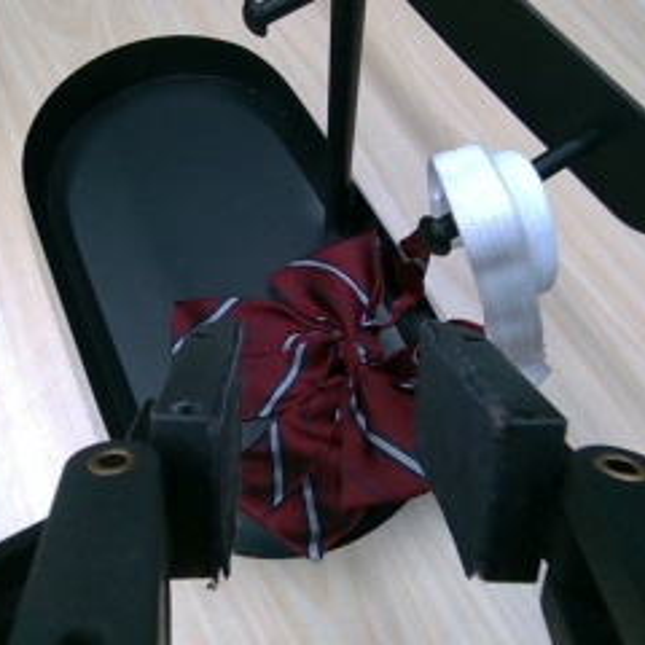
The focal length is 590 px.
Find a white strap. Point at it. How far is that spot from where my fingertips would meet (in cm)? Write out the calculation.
Where the fingertips would meet: at (319, 356), depth ≈ 11.2 cm
White strap: at (485, 186), depth ≈ 11.0 cm
Forward = object depth - fingertip depth = 11.0 - 11.2 = -0.2 cm
Right of the fingertips ≈ 3.1 cm
Down from the fingertips ≈ -3.2 cm
Straight-line distance = sqrt(forward^2 + right^2 + down^2) = sqrt((-0.2)^2 + 3.1^2 + (-3.2)^2) = 4.5 cm
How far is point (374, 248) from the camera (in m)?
0.283
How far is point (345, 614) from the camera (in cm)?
24.6
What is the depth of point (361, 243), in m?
0.287
